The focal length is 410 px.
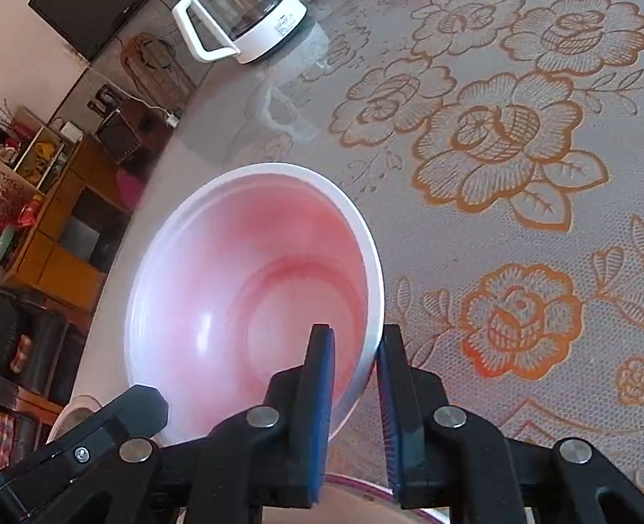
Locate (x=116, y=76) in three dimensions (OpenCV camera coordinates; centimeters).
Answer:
(-127.9, -109.2, 211.6)

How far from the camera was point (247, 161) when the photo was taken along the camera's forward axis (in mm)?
404

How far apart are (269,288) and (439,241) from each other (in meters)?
0.09

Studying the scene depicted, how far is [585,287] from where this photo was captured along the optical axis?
0.15 m

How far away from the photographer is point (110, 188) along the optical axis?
105.81 inches

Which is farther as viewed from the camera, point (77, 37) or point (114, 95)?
point (114, 95)

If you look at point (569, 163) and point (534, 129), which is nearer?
point (569, 163)

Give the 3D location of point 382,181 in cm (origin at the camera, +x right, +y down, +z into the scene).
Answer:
(3.9, -5.2, 26.4)

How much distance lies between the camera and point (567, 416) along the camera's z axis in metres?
0.13

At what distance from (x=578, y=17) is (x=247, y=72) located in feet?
1.57

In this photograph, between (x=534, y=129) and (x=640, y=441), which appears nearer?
(x=640, y=441)

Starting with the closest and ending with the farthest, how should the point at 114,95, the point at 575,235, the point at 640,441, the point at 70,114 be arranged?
the point at 640,441
the point at 575,235
the point at 114,95
the point at 70,114

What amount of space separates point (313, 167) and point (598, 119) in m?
0.21

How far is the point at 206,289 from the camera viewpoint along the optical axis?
0.19 meters

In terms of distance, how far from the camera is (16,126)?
2418mm

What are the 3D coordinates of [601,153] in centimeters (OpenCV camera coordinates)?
(14.3, -5.3, 17.1)

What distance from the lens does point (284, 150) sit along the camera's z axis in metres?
0.37

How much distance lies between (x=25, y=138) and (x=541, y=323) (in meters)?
3.46

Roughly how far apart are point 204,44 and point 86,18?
1.97 metres

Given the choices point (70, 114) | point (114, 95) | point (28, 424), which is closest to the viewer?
point (28, 424)

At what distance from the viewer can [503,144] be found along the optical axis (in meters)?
0.22

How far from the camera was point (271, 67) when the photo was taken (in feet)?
1.69

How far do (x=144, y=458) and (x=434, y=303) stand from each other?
0.16m
